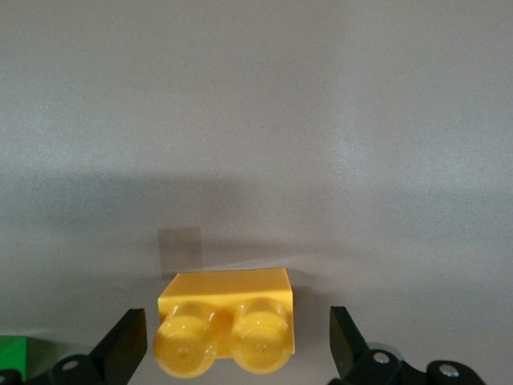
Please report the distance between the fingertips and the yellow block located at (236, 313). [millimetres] Approximately 24 millimetres
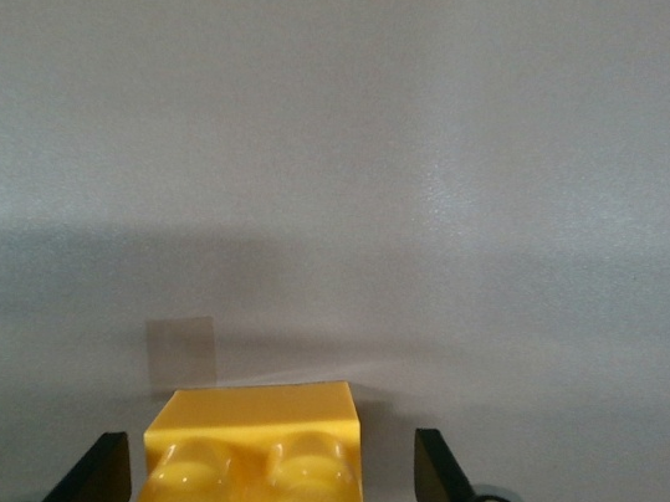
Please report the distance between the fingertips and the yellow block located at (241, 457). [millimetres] Approximately 27 millimetres
